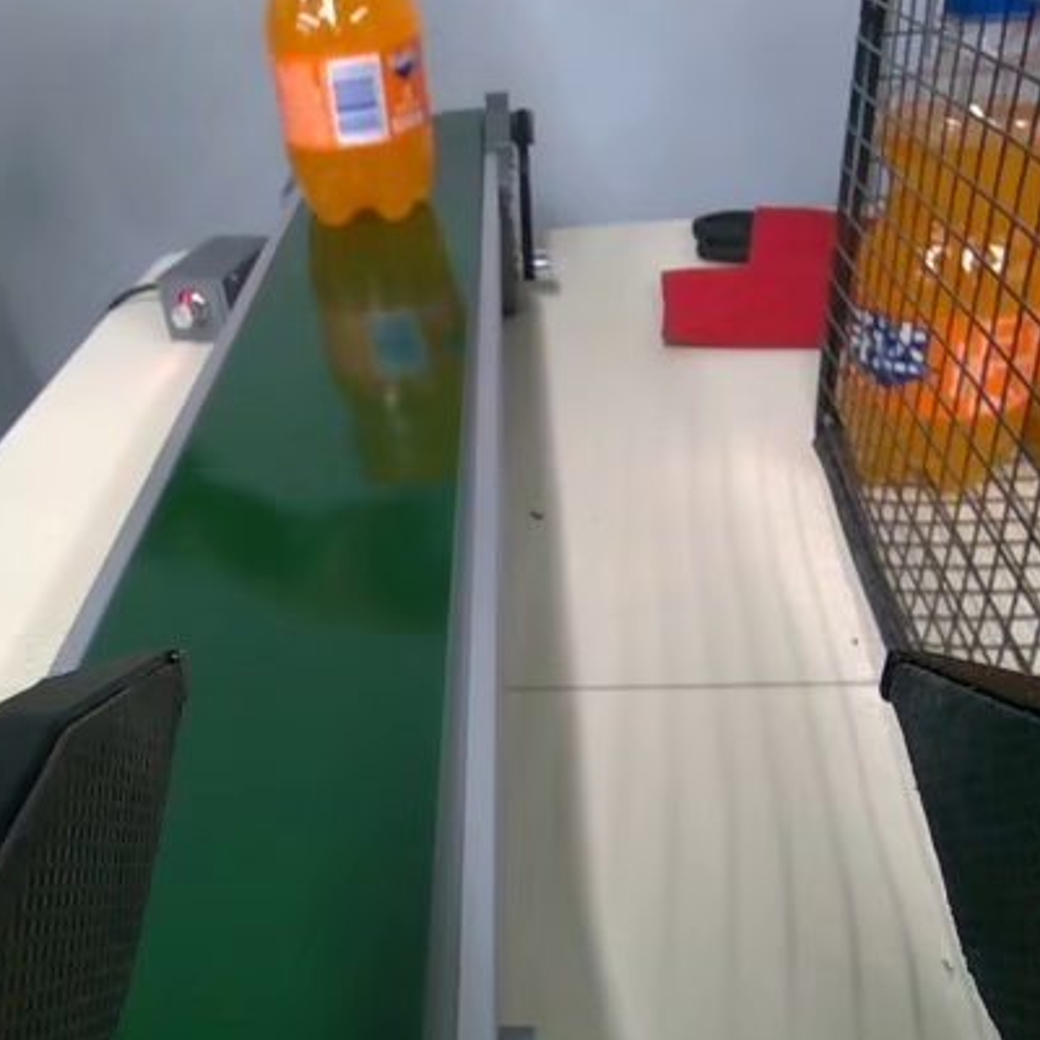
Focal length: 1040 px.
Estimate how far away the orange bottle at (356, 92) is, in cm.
46.6
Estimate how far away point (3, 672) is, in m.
0.359
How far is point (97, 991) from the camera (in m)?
0.074
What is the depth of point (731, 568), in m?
0.347
